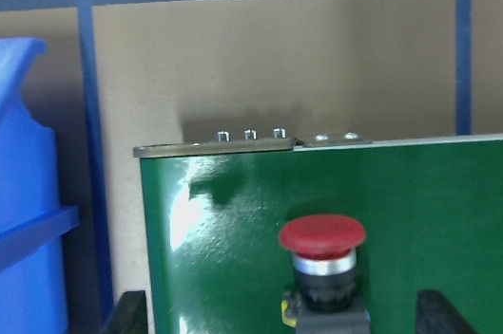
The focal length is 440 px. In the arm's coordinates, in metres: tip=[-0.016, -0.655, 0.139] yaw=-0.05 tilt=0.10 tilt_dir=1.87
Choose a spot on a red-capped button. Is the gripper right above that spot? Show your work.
Red-capped button: at (321, 236)
Where the gripper would land: (281, 251)
Error right in the image ≈ 0.020 m
Error up in the image ≈ 0.010 m
Image right, in the arm's axes = (cos(yaw), sin(yaw)) = (cos(-0.05), sin(-0.05)) = (0.999, -0.050)
Image up, in the arm's axes = (-sin(yaw), cos(yaw)) = (0.050, 0.999)
Move = error right × image right + error up × image up = 0.020 × (0.999, -0.050) + 0.010 × (0.050, 0.999) = (0.020, 0.009) m
New position = tip + move = (-0.016, -0.655) + (0.020, 0.009) = (0.004, -0.646) m
Distance to move = √(0.020² + 0.009²) = 0.022 m
Lined up (within 0.02 m)? 0.022 ≥ 0.02, so no
